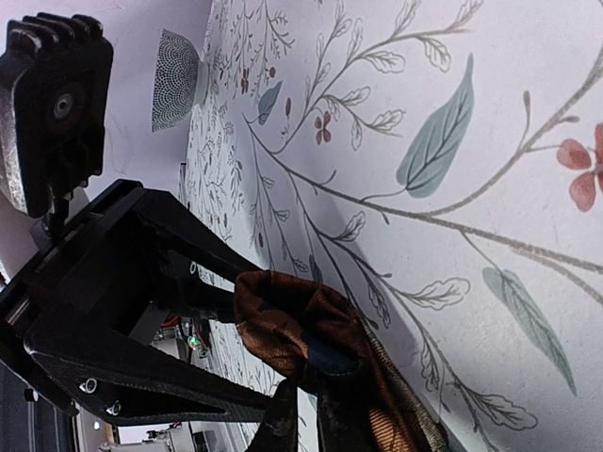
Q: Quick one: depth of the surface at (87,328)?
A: About 3.1in
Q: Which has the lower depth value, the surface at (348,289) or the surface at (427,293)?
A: The surface at (427,293)
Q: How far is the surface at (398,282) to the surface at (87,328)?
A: About 3.6in
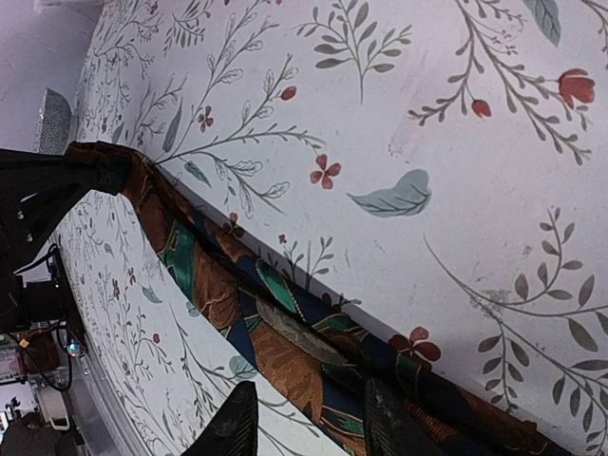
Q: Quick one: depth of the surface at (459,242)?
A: About 3.4in
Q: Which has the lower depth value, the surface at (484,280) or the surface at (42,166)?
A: The surface at (484,280)
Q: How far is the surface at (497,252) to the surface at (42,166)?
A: About 9.3in
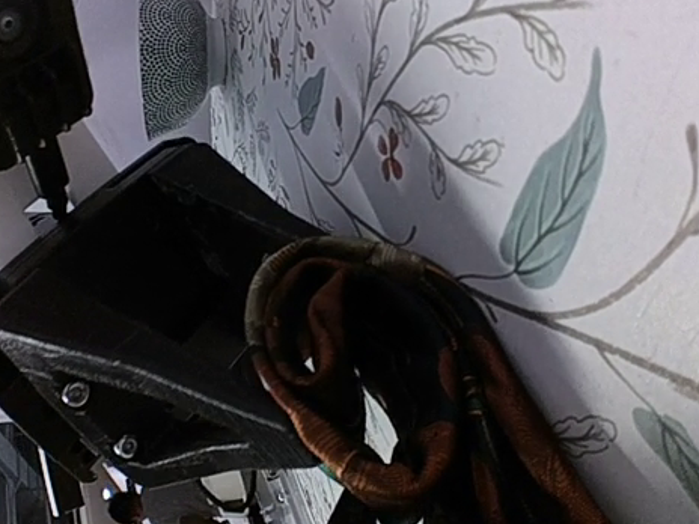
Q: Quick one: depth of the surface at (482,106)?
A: About 3.0in
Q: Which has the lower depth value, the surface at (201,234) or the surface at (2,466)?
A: The surface at (201,234)
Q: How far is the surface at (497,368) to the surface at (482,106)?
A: About 1.6in
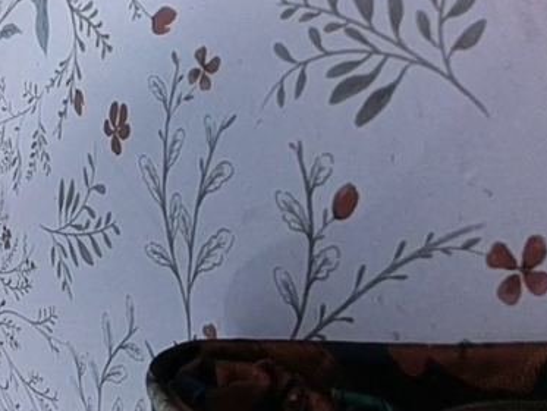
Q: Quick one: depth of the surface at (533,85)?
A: About 3.0in
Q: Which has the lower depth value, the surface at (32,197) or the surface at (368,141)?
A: The surface at (368,141)
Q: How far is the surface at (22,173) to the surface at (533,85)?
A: About 8.6in
